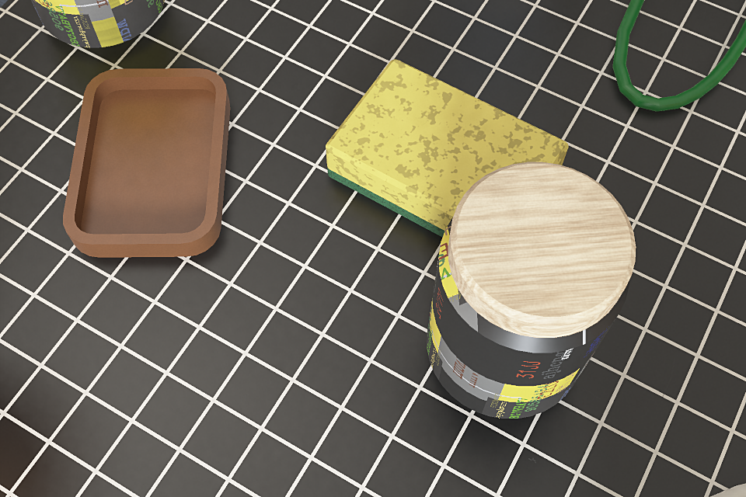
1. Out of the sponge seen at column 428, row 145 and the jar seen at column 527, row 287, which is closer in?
jar
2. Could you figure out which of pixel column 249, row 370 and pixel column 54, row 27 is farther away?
pixel column 54, row 27
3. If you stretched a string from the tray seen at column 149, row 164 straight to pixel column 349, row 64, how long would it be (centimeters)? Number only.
11.4
